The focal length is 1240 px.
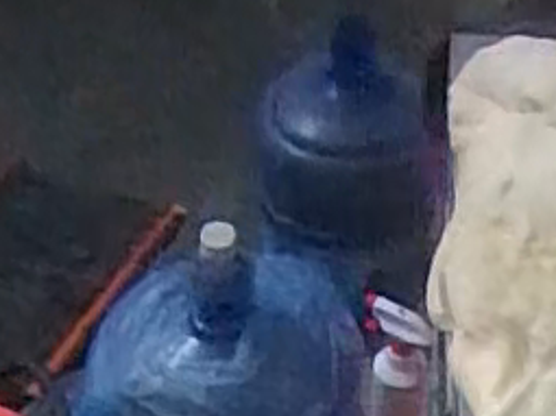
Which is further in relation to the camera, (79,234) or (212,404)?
(79,234)

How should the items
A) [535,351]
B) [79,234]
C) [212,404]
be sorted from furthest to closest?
[79,234] → [212,404] → [535,351]

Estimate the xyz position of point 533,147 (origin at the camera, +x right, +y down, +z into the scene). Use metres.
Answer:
(0.167, -0.041, 0.802)

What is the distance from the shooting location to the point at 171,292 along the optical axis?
1233 millimetres

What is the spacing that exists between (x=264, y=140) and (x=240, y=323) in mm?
425

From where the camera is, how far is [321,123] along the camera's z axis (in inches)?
57.75

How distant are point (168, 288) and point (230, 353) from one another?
4.52 inches

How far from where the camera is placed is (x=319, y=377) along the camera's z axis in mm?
1178

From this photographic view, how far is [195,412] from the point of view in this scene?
1.17 metres

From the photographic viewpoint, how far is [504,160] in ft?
2.71

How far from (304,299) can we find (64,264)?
0.33 m

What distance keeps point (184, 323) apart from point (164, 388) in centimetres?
7.2

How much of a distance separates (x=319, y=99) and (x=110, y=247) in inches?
11.66

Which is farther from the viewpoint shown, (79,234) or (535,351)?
(79,234)

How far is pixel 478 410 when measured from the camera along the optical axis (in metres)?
0.67

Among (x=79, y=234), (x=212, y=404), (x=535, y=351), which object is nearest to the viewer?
(x=535, y=351)

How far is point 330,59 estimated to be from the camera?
4.590 ft

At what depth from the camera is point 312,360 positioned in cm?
119.8

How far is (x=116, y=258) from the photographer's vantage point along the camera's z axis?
57.48 inches

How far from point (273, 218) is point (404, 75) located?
0.43m

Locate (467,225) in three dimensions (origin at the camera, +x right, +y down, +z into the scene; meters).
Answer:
(0.117, 0.011, 0.759)

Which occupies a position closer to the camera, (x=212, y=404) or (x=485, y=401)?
(x=485, y=401)

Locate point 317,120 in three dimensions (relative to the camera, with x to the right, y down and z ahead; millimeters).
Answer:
(47, -103, 1470)
